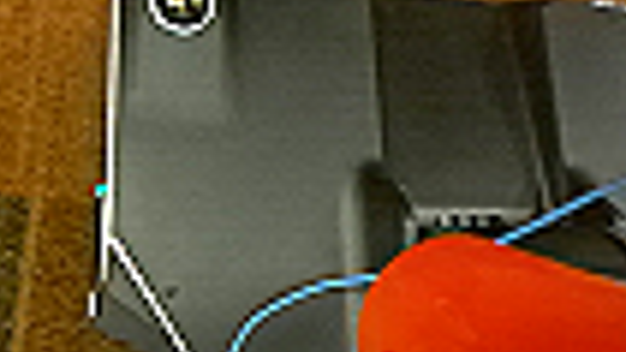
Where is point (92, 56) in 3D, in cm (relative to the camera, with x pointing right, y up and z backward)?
(-28.1, 15.2, -67.5)

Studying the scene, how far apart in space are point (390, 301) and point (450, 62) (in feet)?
1.32

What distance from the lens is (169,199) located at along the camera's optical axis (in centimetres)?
40.0

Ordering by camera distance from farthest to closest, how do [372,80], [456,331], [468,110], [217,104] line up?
[468,110] → [372,80] → [217,104] → [456,331]

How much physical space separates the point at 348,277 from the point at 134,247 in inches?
6.40

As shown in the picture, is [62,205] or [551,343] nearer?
[551,343]

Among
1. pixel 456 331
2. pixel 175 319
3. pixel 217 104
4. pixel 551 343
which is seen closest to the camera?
pixel 551 343

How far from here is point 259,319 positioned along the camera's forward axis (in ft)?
1.28

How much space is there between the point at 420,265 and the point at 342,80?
0.31m

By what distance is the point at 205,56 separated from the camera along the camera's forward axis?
0.43 m

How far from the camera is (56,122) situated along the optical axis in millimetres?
657

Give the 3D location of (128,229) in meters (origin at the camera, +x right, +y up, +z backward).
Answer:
(-0.134, -0.039, -0.386)

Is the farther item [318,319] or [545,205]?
[545,205]

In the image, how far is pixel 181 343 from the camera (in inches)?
14.94

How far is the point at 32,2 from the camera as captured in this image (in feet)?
2.16

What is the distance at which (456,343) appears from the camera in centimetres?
13.4

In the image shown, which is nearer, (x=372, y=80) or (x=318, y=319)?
(x=318, y=319)

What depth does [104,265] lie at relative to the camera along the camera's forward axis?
378 millimetres

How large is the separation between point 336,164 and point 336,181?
1.5 cm

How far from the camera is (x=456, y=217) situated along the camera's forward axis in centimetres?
49.1

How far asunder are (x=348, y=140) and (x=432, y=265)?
28.8 centimetres

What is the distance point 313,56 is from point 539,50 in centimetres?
24.1

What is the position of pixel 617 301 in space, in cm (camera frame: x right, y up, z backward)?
(6.9, -2.8, -12.6)
